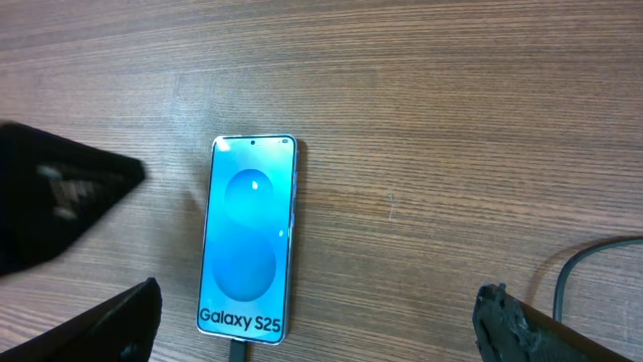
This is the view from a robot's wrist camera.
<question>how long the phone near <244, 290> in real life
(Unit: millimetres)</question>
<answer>Approximately 145 millimetres.</answer>
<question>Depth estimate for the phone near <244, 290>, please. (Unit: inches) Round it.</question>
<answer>Approximately 9 inches.</answer>
